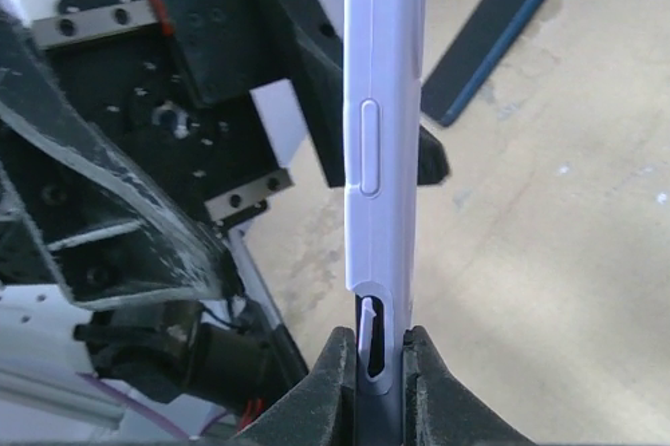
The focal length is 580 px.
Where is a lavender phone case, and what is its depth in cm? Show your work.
Position in the image: (382, 149)
Opposite edges: (346, 224), (414, 225)
Size in the image = √((414 − 346)² + (225 − 224)²) = 68 px
Physical size ≈ 1.4 cm
Depth = focal length × physical size ÷ size in the image = 580 × 1.4 ÷ 68 = 11.9 cm
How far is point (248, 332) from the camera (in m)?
0.552
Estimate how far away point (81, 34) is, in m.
0.203
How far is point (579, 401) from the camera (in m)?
0.275
